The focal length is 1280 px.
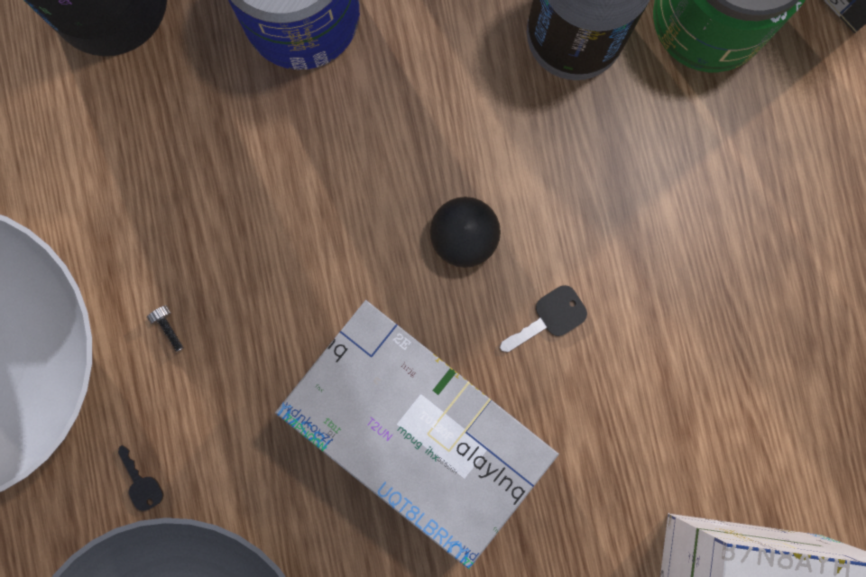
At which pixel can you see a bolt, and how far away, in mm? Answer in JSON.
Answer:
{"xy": [165, 325], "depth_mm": 779}

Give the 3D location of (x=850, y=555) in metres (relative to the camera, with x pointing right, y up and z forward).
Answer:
(0.213, -0.136, 0.652)

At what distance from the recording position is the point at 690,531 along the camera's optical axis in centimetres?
70.9

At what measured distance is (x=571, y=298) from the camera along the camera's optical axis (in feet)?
2.58

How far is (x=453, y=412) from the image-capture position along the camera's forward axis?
0.71 meters

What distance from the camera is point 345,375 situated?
2.348 ft

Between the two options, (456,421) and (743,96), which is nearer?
(456,421)

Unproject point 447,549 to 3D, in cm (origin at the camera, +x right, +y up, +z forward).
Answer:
(0.8, -14.5, 70.8)

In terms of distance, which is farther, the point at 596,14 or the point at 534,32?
the point at 534,32

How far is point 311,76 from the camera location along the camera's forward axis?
802 millimetres

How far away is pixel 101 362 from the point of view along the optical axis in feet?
2.58

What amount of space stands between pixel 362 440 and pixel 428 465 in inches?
1.57

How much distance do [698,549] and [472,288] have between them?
21.2 centimetres

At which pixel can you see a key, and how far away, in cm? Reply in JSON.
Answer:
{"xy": [141, 484], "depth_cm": 77.7}

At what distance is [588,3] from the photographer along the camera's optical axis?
66.5 centimetres

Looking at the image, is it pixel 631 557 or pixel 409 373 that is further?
pixel 631 557

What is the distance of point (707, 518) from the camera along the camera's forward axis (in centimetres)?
77.9

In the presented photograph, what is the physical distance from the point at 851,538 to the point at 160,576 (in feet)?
1.38

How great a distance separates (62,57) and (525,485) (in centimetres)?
39.3
